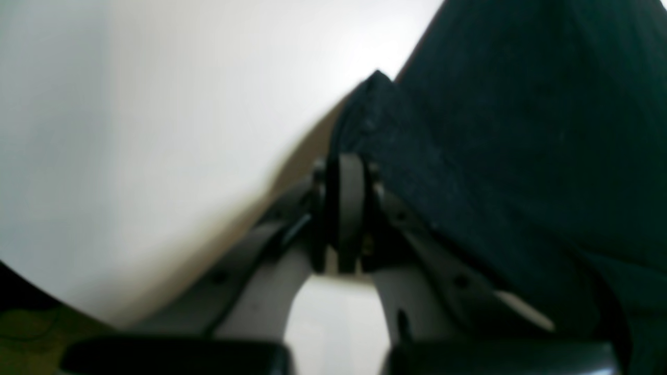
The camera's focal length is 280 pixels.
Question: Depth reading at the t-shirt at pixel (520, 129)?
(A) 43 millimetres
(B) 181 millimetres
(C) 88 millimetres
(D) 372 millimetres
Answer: B

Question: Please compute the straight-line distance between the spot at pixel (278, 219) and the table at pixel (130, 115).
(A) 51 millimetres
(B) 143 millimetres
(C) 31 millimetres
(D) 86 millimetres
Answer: D

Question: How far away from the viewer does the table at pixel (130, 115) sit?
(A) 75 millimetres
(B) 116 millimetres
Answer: B

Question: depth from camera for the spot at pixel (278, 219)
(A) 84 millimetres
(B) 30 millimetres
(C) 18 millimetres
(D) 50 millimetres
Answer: A

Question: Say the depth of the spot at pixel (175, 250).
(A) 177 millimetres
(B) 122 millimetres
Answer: B

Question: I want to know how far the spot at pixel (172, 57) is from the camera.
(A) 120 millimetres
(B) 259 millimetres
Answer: A

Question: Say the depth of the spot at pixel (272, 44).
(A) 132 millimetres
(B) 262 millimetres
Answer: A

